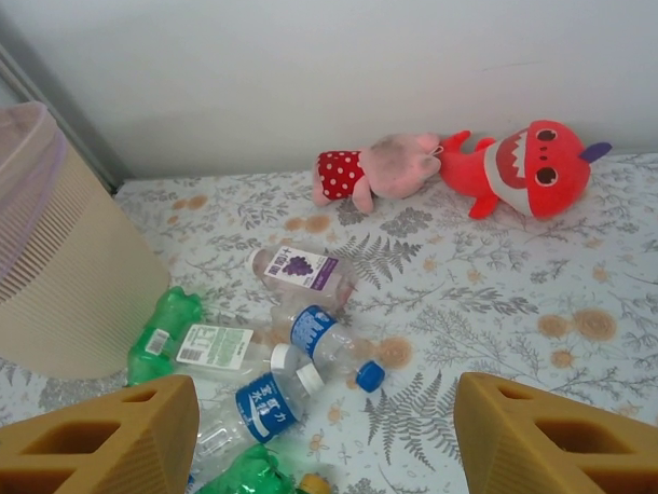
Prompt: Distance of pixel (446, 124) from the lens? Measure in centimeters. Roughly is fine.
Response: 67 centimeters

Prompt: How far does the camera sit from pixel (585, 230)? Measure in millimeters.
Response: 533 millimeters

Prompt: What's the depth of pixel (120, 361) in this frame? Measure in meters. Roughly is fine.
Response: 0.58 meters

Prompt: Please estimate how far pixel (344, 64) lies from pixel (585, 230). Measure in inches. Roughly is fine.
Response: 16 inches

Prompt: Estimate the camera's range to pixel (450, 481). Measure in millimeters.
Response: 401 millimeters

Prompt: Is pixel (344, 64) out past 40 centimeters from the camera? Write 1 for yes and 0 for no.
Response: 1

